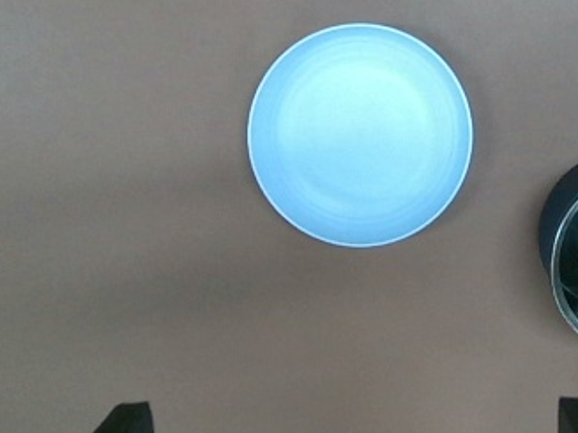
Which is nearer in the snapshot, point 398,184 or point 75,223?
point 398,184

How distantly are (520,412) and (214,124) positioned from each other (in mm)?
410

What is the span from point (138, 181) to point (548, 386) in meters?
0.445

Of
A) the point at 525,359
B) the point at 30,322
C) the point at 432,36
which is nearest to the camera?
the point at 432,36

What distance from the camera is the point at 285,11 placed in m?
0.614

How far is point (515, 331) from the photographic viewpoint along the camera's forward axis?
2.132 feet

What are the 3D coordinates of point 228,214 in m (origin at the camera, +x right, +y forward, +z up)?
(-0.055, 0.670, 0.003)

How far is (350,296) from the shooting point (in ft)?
2.196

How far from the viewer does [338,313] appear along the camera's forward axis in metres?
0.676

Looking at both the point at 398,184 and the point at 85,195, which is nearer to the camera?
the point at 398,184

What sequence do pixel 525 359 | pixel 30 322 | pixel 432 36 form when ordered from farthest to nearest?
pixel 30 322
pixel 525 359
pixel 432 36

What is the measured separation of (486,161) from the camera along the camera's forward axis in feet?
2.018

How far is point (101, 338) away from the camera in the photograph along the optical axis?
28.47 inches

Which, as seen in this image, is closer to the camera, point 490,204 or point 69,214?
point 490,204

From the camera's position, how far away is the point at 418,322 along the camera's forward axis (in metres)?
0.665

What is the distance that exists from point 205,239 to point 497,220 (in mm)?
279

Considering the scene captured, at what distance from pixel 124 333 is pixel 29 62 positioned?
0.273 m

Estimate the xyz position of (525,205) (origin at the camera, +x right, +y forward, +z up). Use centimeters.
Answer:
(22.1, 61.9, 0.9)

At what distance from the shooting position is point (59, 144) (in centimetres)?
68.2

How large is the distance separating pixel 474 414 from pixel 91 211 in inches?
16.68

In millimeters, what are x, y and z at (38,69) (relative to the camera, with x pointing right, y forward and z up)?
(-230, 668, 137)

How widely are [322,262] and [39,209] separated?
0.903 ft

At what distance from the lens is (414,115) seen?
2.004ft
